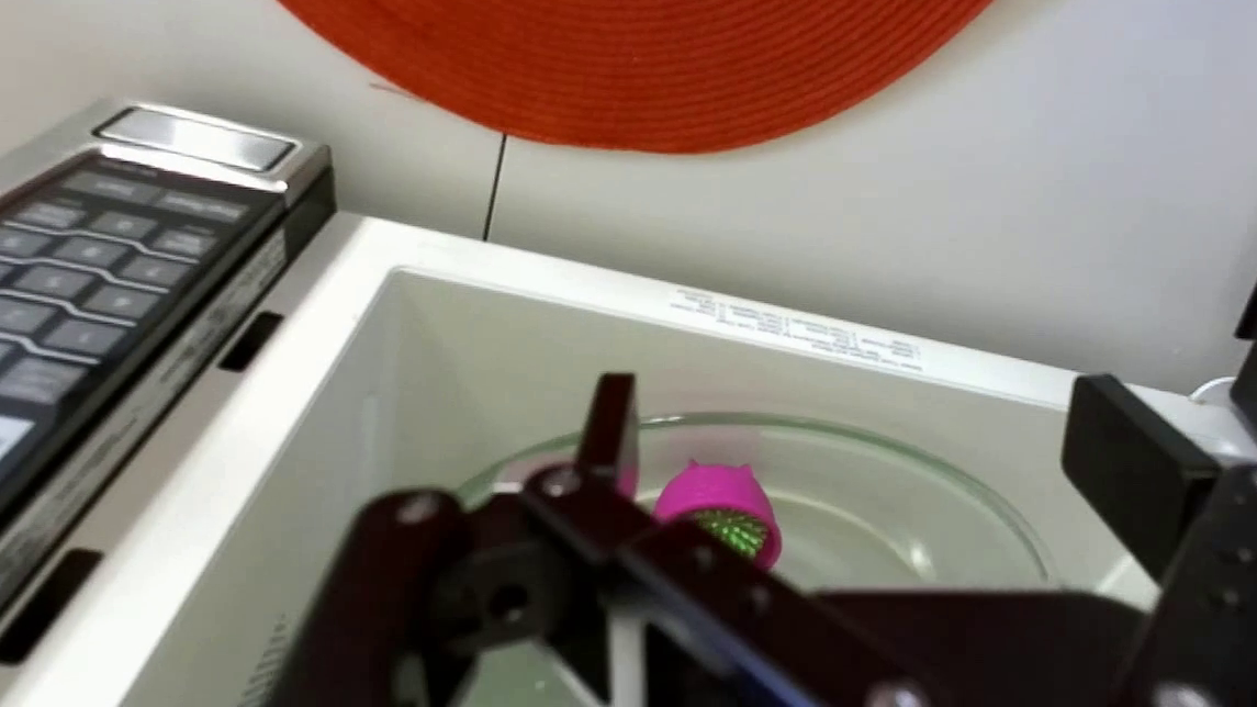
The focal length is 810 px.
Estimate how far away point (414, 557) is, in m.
0.10
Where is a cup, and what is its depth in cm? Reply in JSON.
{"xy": [716, 491], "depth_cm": 35.3}
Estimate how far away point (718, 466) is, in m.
0.37
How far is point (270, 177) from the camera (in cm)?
31.1
